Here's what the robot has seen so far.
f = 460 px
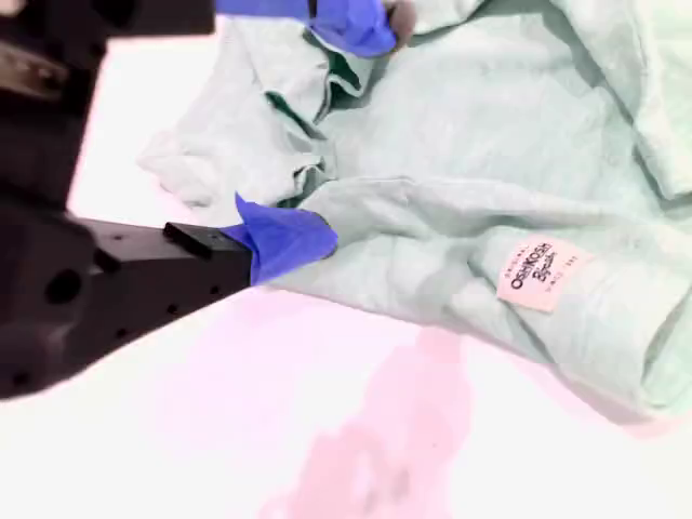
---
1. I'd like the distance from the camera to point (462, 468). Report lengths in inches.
About 6.0 inches
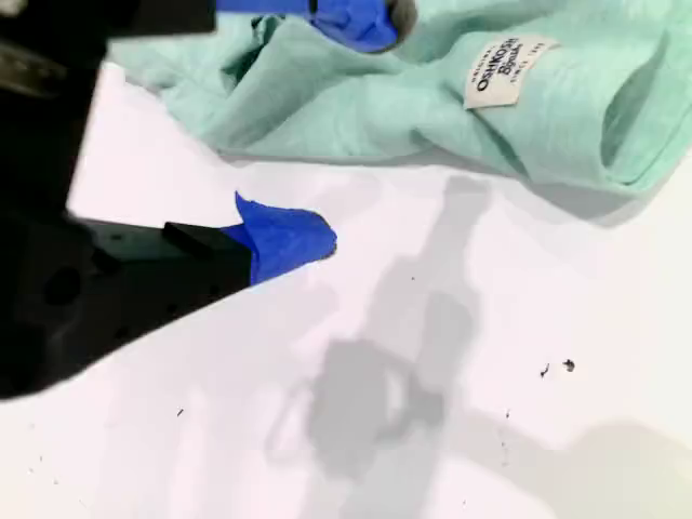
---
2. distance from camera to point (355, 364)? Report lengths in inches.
About 6.8 inches
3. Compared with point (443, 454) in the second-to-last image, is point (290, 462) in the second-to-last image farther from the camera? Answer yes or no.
Yes
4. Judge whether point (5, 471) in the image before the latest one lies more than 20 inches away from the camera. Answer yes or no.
No
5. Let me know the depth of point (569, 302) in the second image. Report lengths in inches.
About 5.5 inches
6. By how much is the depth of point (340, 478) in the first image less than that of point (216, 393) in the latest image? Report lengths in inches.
1.2 inches
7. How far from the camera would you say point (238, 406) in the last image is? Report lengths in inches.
About 7.7 inches
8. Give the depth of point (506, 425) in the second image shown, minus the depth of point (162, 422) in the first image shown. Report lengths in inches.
-3.1 inches
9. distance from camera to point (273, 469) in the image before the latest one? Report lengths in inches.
About 7.3 inches
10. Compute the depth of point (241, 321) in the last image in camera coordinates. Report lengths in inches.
About 8.1 inches
